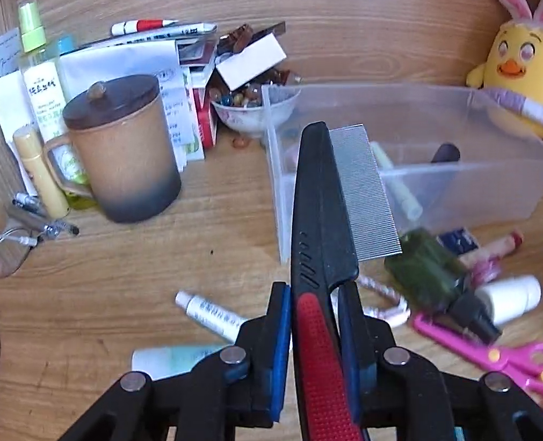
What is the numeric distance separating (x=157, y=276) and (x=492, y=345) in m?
0.253

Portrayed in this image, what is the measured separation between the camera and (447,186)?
0.709 ft

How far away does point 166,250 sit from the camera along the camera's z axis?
0.268 metres

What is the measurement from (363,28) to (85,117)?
358 mm

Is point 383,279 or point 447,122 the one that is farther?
point 447,122

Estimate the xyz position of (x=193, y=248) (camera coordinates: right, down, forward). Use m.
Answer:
(-0.065, 0.023, 0.268)

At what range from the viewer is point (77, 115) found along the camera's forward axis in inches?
8.49

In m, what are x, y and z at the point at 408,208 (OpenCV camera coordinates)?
(0.102, -0.009, 0.230)

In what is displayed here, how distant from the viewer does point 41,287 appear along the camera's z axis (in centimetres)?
24.1

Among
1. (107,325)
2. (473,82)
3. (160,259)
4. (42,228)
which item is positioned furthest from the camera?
(473,82)

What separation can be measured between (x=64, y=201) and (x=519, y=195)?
17.52 inches

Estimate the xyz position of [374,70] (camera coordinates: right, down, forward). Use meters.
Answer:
(0.142, -0.214, 0.418)

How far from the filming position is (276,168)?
0.669ft

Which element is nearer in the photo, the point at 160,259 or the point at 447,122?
the point at 160,259

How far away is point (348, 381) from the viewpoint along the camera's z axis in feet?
0.249

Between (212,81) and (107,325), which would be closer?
(107,325)

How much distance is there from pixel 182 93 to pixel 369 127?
207 mm

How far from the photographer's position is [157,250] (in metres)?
0.268

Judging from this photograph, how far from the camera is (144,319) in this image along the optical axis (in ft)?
0.720

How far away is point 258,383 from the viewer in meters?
0.076

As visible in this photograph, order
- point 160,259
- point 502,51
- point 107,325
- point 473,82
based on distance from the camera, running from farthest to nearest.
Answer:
point 473,82, point 502,51, point 160,259, point 107,325

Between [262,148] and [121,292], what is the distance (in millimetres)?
221

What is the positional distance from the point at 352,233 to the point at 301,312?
0.144 ft
